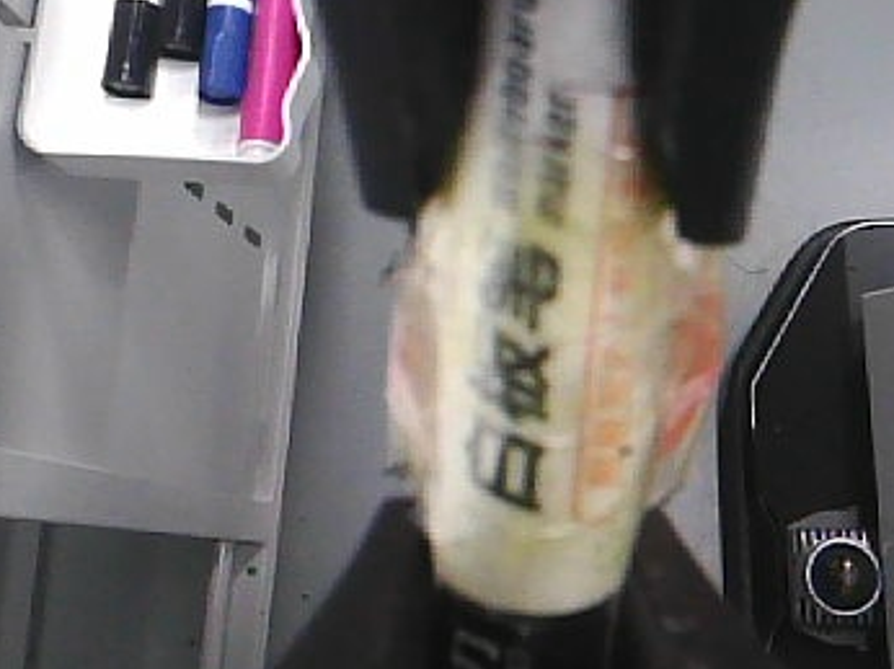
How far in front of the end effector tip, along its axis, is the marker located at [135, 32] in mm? 319 millimetres from the fingertips.
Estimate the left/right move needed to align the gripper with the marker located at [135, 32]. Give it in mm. Estimate: 122 millimetres to the left.
